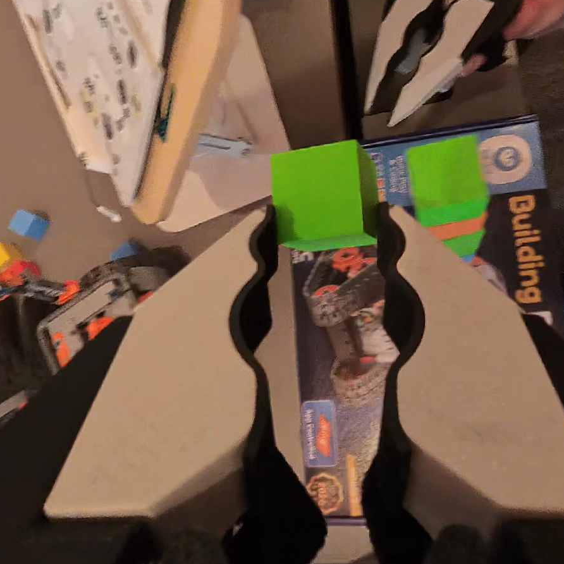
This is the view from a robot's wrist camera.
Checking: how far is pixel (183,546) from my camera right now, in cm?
6.1cm.
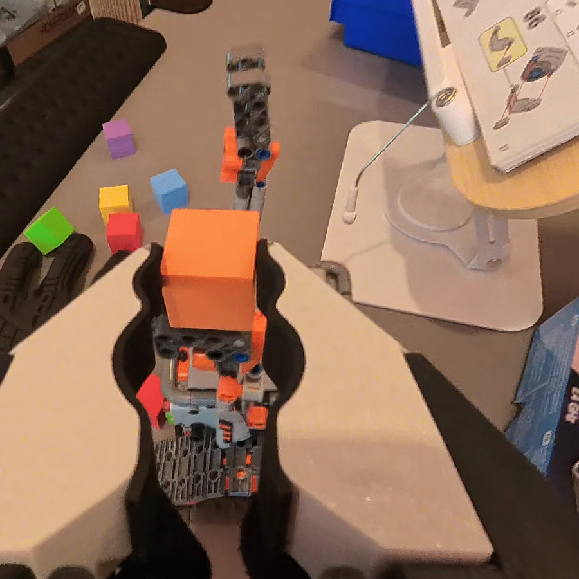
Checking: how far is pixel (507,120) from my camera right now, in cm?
26.2cm.
